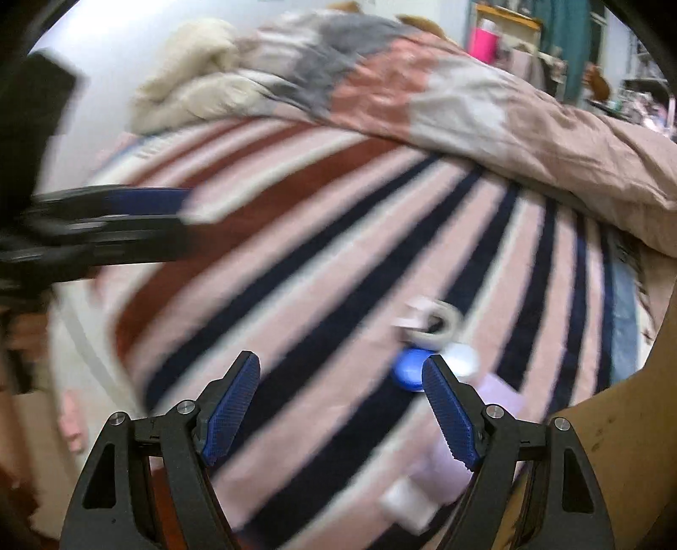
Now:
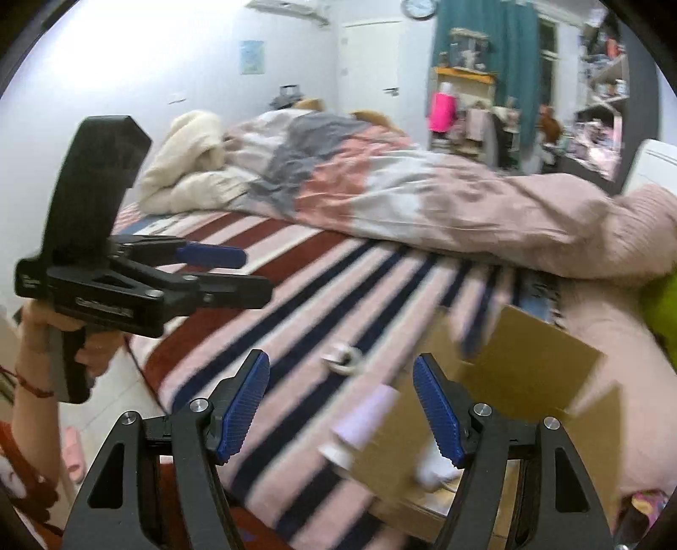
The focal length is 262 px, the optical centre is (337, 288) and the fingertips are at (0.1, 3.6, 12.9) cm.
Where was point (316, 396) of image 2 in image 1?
[383, 395]
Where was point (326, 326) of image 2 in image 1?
[395, 267]
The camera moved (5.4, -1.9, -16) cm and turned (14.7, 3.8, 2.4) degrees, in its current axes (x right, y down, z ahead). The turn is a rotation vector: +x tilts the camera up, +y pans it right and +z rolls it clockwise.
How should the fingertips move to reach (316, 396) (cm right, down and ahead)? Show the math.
In image 1: (383, 395)
Lens distortion: small
With the camera's turn undone = (383, 395) rotated by (-14.7, -3.8, -2.4) degrees = (378, 481)
Shift in y = 481 - 396 = 85 px
Pixels from centre = 481 - 288 = 193 px
Depth = (focal length × move down - pixels from centre × move ahead) / shift = (262 × (-1.9) - 193 × (-16)) / 85 = (-497.8 - (-3088)) / 85 = 2590.2 / 85 = 30.5 cm
Right of the camera ≈ -2.6 cm
Down from the camera ≈ 13.5 cm
Offset = (right, down, depth) - fingertips = (-2.6, 13.5, 30.5) - (0.1, 3.6, 12.9) = (-2.7, 9.9, 17.6) cm
Between the fingers? no
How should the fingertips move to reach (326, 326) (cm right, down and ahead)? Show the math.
In image 1: (395, 267)
Lens distortion: small
With the camera's turn undone = (395, 267) rotated by (-14.7, -3.8, -2.4) degrees = (378, 333)
Shift in x = 378 - 326 = 52 px
Pixels from centre = 378 - 337 = 41 px
Depth = (focal length × move right - pixels from centre × move ahead) / shift = (262 × 5.4 - 41 × (-16)) / 52 = (1414.8 - (-656)) / 52 = 2070.8 / 52 = 39.8 cm
Right of the camera = (x - centre x) × depth / focal length = (326 - 337) × 39.8 / 262 = -1.7 cm
Down from the camera = (y - centre y) × depth / focal length = (326 - 288) × 39.8 / 262 = 5.8 cm
Offset = (right, down, depth) - fingertips = (-1.7, 5.8, 39.8) - (0.1, 3.6, 12.9) = (-1.8, 2.2, 26.9) cm
Between the fingers? no
